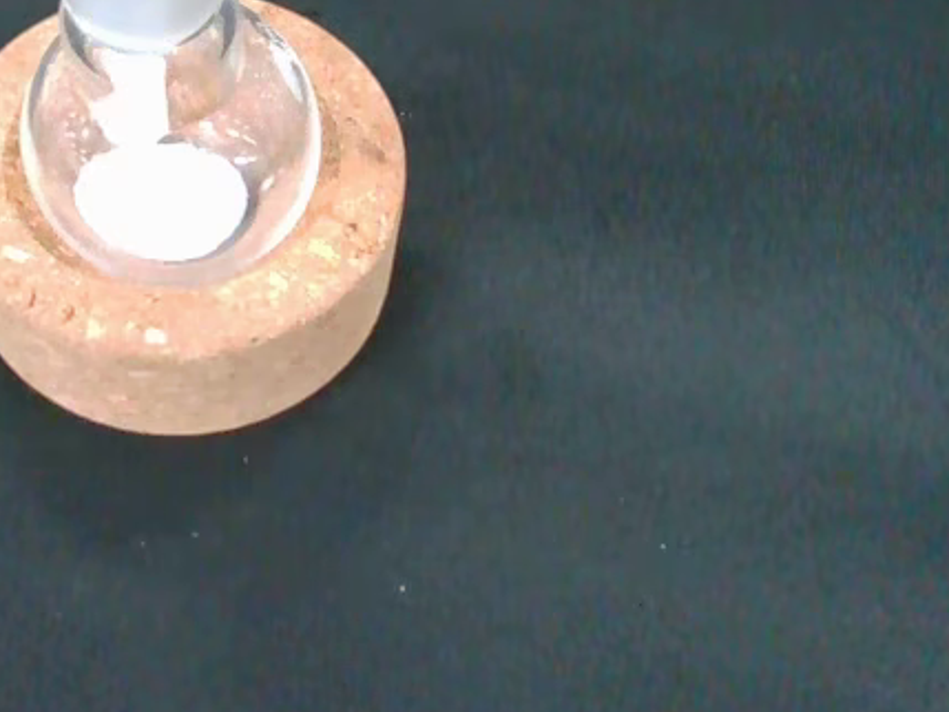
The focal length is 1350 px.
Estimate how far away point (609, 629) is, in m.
0.22
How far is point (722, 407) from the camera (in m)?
0.24
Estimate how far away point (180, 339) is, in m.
0.21
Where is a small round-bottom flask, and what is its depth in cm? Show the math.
Position in the image: (169, 129)
Opposite edges: (36, 75), (306, 75)
Size in the image = 306 − 36 = 270 px
Physical size ≈ 4.4 cm
Depth = focal length × physical size / size in the image = 1350 × 4.4 / 270 = 22.0 cm
